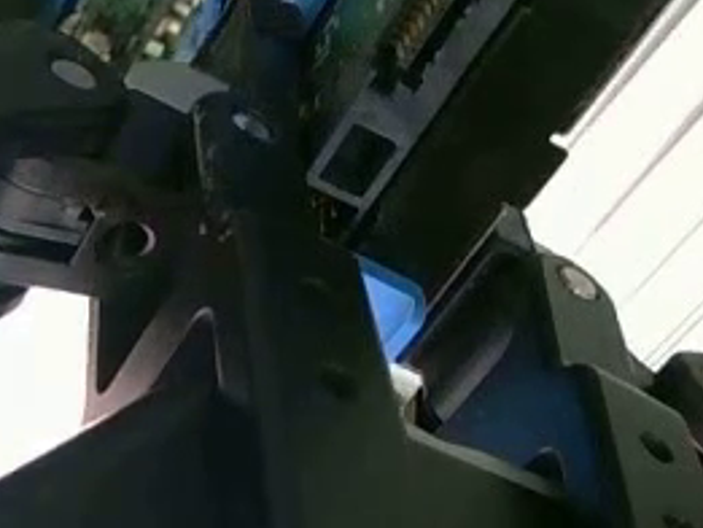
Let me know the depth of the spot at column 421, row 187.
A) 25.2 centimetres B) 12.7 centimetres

B

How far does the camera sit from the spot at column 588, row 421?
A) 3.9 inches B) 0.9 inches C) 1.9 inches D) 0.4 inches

A

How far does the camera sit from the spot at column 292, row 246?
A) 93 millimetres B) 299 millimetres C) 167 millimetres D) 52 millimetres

A

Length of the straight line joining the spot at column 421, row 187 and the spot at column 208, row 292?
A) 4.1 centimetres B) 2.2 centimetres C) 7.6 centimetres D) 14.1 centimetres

A

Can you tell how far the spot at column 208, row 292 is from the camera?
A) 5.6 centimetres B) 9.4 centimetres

B

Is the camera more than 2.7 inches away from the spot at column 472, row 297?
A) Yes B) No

A

